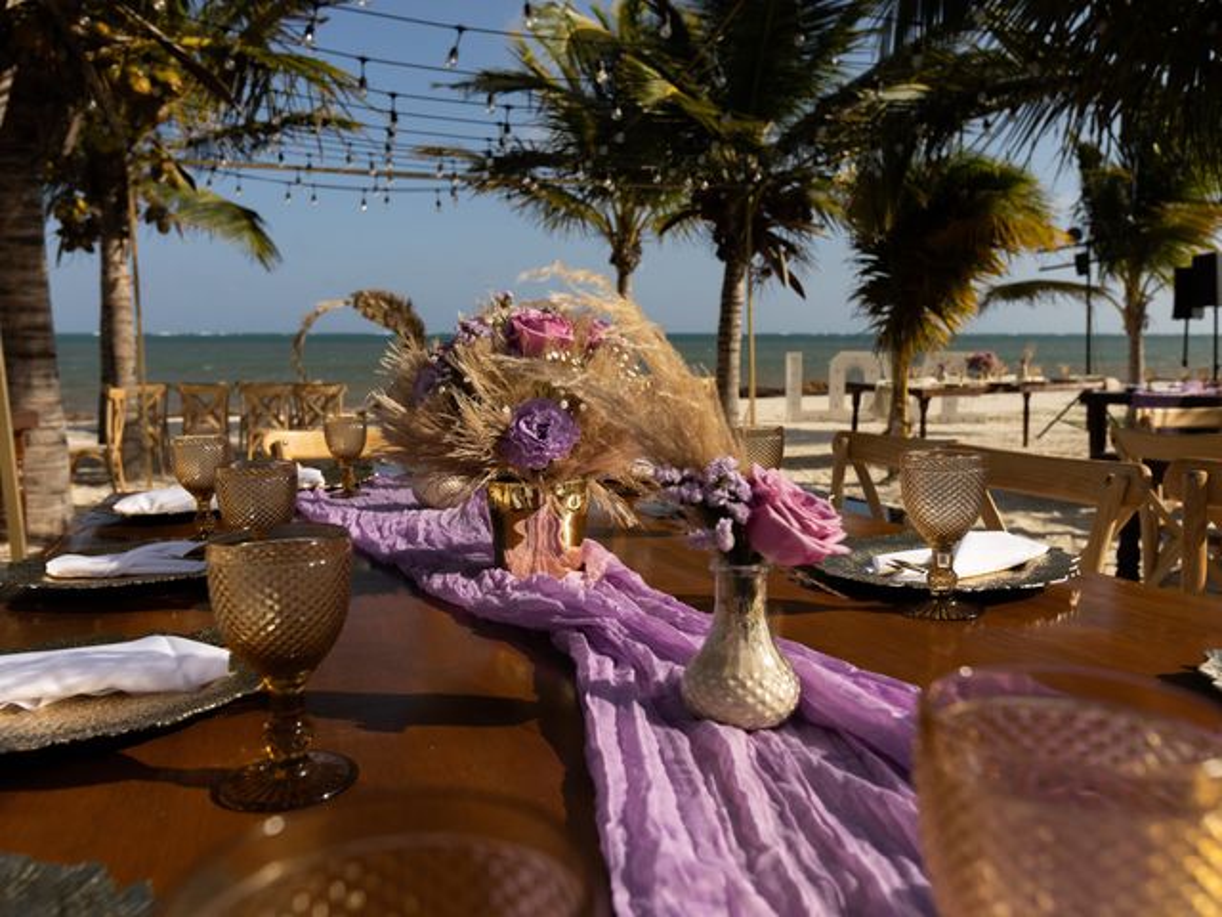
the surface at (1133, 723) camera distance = 69.7cm
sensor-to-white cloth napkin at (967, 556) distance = 140.3cm
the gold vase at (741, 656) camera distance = 102.6cm
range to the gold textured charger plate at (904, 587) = 132.3cm
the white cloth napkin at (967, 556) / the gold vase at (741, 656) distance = 46.4cm
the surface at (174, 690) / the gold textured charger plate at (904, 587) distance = 67.7cm
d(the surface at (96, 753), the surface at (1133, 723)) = 72.0cm
